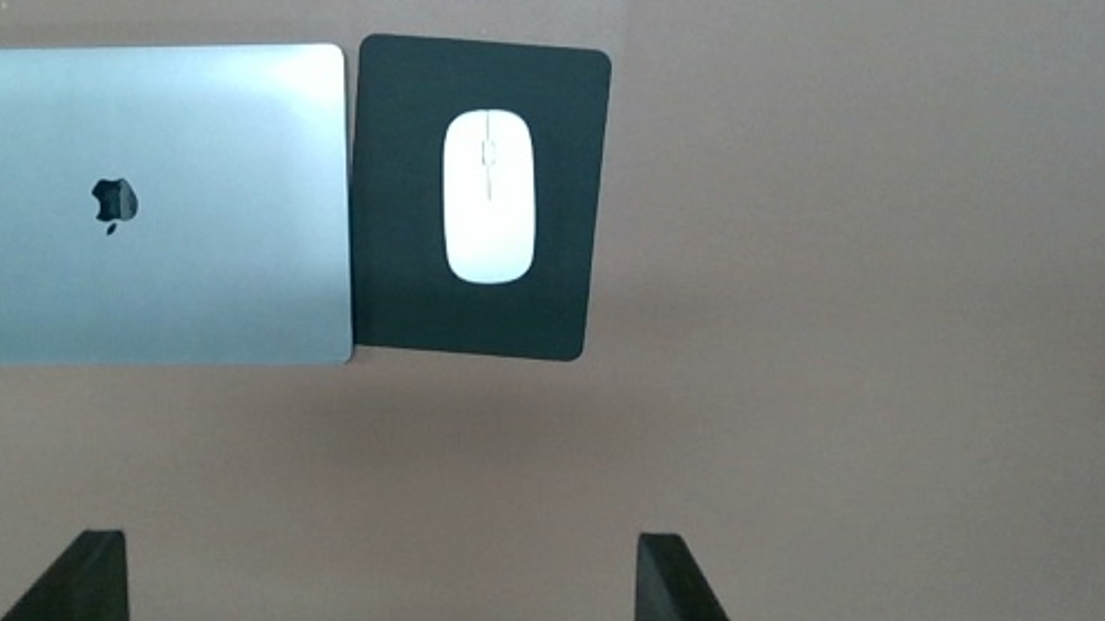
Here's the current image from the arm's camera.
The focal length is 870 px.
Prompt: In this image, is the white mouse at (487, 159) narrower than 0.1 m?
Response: Yep.

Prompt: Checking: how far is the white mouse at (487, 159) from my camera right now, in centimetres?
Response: 56.5 cm.

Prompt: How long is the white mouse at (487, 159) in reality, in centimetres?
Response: 11.4 cm.

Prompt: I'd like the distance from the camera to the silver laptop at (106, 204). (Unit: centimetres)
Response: 56.7 cm.

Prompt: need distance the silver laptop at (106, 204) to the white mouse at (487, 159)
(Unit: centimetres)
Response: 25.2 cm.

